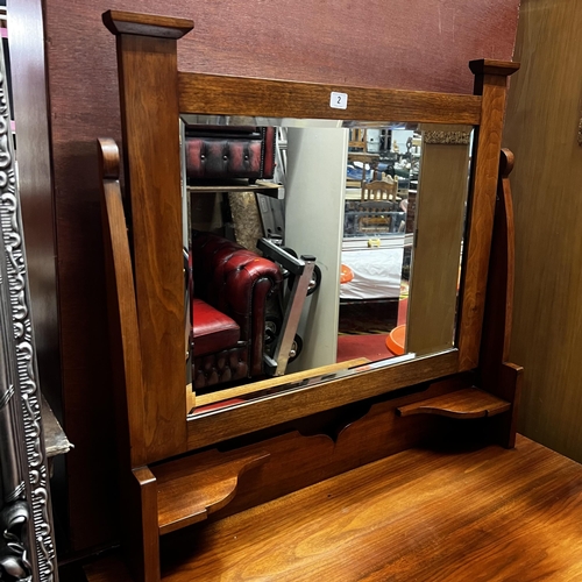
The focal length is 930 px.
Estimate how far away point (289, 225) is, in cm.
152.6
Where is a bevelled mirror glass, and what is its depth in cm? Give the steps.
Pixel: (316, 248)
Endpoints: (185, 334), (469, 150)
Size in the image = sqrt((469 - 185)^2 + (334 - 150)^2) = 338 px
True size: about 56.8 cm
Depth = focal length * true size / size in the image = 930 * 56.8 / 338 = 156.3 cm
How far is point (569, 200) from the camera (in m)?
1.763
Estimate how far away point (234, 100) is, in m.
1.355
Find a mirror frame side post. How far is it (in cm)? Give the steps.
Pixel: (155, 213)
Endpoints: (141, 14), (165, 454)
Size in the image = sqrt((165 - 141)^2 + (454 - 14)^2) = 441 px
True size: about 62.6 cm
Depth = focal length * true size / size in the image = 930 * 62.6 / 441 = 132.0 cm
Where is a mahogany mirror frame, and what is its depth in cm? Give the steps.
Pixel: (163, 227)
Endpoints: (125, 405), (484, 59)
Size in the image = sqrt((484 - 125)^2 + (405 - 59)^2) = 499 px
True size: about 73.5 cm
Depth = focal length * true size / size in the image = 930 * 73.5 / 499 = 137.0 cm
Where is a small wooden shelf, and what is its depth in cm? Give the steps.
Pixel: (199, 485)
Endpoints: (158, 510), (263, 451)
Size in the image = sqrt((263 - 158)^2 + (510 - 451)^2) = 120 px
True size: about 18.1 cm
Depth = focal length * true size / size in the image = 930 * 18.1 / 120 = 140.3 cm
